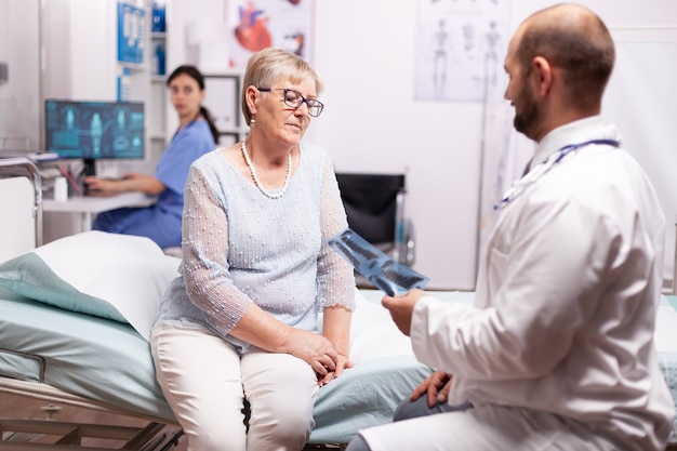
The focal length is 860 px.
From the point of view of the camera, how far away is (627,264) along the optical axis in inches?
48.6

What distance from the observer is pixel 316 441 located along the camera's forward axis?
194 cm

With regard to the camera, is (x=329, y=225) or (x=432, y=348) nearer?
(x=432, y=348)

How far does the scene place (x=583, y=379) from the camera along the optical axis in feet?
4.11

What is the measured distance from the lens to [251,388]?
1.88m

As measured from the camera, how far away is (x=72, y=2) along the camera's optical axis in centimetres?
469

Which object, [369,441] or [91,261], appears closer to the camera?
[369,441]

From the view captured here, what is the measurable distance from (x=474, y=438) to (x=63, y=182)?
3025 millimetres

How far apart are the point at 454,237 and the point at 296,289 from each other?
373 cm

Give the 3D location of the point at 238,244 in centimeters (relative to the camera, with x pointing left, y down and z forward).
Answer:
(23, 5, 201)

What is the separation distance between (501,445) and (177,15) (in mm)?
4858

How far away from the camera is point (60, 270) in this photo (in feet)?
7.16

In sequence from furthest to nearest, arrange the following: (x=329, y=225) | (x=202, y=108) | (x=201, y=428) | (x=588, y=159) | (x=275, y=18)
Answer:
(x=275, y=18) → (x=202, y=108) → (x=329, y=225) → (x=201, y=428) → (x=588, y=159)

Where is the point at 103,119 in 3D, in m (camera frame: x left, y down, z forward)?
(1.21, -0.55, 4.45)

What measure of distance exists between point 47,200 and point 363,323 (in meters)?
2.09

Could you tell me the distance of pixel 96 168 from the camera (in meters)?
4.69

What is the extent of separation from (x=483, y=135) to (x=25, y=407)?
11.1 ft

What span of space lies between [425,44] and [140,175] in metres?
2.20

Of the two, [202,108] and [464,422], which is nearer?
[464,422]

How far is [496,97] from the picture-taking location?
536cm

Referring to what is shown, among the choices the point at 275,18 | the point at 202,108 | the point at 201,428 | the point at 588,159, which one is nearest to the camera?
the point at 588,159

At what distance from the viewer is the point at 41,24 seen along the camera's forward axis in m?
4.46

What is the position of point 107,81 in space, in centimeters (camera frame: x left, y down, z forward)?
(132, -82, 495)
